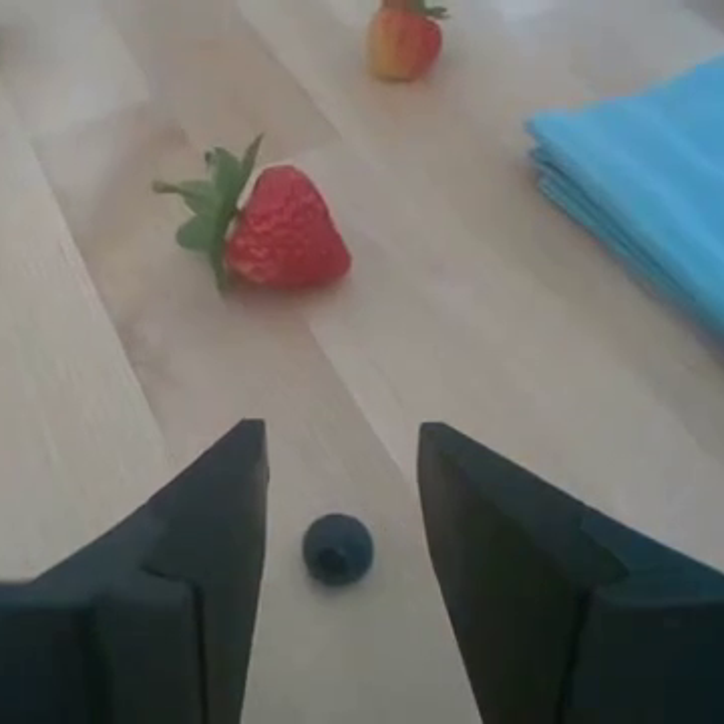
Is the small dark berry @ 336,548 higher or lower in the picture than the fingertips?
lower
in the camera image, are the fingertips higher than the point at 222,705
yes
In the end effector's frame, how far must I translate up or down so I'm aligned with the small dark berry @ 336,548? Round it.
down by 3 cm
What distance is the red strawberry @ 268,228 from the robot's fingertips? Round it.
approx. 7 cm
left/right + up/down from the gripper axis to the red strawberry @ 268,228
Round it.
left by 1 cm; up by 3 cm
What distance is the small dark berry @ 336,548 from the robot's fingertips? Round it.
approx. 4 cm
